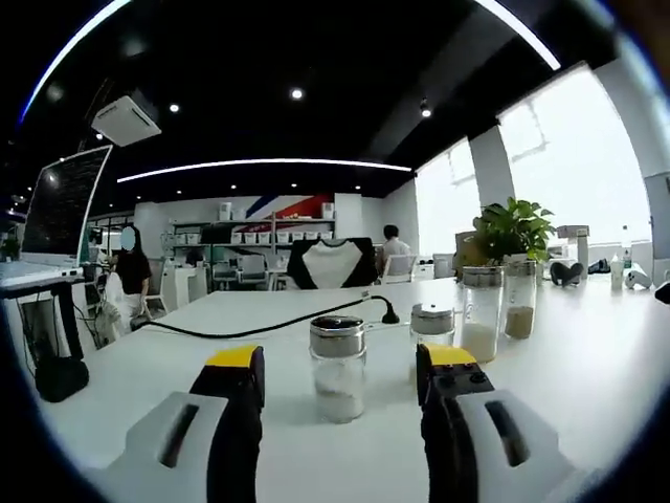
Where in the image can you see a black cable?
(262, 327)

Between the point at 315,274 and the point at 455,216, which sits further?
the point at 455,216

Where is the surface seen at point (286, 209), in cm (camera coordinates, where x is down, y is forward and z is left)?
(-99.4, 507.2, 133.6)

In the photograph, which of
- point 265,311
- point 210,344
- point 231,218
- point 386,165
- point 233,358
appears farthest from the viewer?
point 231,218

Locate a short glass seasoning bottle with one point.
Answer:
(338, 369)

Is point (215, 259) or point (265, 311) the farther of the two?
point (215, 259)

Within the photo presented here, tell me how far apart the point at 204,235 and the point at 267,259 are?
1704 millimetres

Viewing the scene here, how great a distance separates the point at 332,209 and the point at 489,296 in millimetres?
5048

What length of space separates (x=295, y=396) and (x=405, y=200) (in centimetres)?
480.9

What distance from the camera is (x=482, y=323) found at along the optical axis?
0.21 metres

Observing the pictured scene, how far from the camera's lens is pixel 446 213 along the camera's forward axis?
334.5cm

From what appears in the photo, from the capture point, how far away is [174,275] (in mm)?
2291

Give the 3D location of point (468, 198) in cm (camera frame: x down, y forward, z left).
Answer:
(-77.2, 281.3, -186.3)

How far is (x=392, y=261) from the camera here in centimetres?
248.0

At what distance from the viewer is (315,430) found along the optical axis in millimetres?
132

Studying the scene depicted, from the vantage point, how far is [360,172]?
15.820 feet

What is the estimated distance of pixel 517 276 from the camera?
0.827 feet

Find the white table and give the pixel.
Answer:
(586, 367)

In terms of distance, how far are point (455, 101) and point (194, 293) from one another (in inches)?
184.92

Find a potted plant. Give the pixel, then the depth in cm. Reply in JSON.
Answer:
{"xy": [513, 231], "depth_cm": 66.0}

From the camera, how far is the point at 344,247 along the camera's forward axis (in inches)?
46.16
